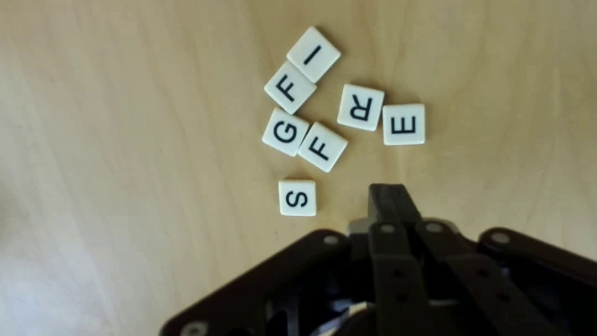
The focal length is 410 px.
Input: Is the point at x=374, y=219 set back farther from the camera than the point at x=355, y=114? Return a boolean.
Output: false
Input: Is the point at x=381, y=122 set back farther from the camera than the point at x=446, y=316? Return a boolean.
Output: true
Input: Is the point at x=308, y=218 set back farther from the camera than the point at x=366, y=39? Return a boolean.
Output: true
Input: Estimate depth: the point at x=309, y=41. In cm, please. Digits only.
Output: 18.2
